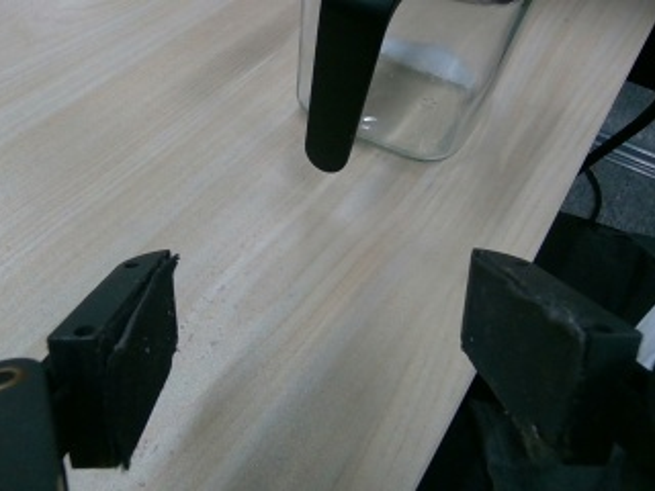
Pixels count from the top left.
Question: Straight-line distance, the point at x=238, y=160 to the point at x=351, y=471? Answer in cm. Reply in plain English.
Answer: Measured in 3D, the distance from the point at x=238, y=160 to the point at x=351, y=471 is 11.7 centimetres.

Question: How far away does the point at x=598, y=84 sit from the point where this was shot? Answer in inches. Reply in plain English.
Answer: The range from the camera to the point at x=598, y=84 is 8.9 inches.

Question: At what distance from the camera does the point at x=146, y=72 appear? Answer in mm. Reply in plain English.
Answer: Along the camera's viewing axis, the point at x=146, y=72 is 199 millimetres out.

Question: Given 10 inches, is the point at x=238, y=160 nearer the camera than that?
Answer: Yes

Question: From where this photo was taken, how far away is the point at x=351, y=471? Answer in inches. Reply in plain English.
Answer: The point at x=351, y=471 appears at a camera distance of 4.6 inches.

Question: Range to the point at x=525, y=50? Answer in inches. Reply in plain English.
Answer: The z-distance from the camera to the point at x=525, y=50 is 9.3 inches.

